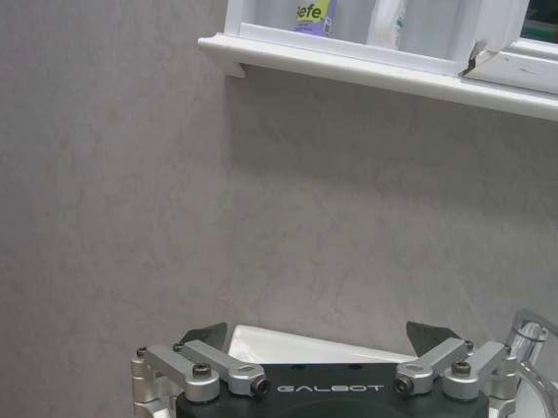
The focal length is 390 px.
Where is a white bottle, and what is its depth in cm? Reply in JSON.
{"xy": [387, 19], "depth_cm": 45.4}
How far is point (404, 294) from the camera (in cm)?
59.1
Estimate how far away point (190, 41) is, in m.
0.54
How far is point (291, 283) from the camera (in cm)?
59.7
